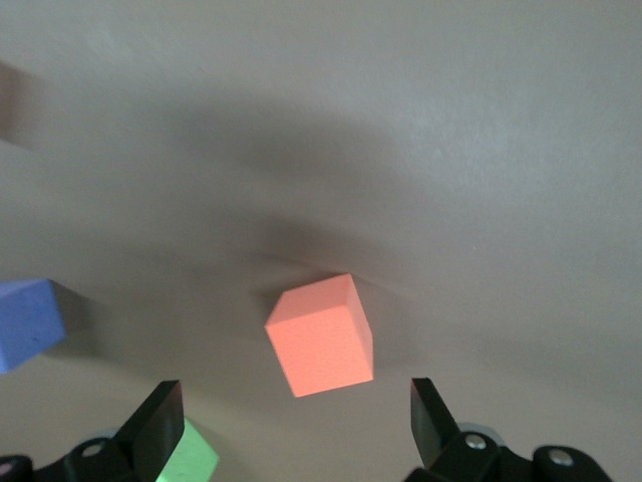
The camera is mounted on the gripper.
Q1. To push the purple block located at (28, 324) toward the orange block located at (322, 336), should I put my hand on the right or left side of the purple block located at (28, 324), as seen from the camera? Format: JSON
A1. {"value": "left"}

Q2. To bring the purple block located at (28, 324) within the gripper's grasp, should the gripper travel toward the camera image's left side? Format: JSON
A2. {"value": "yes"}

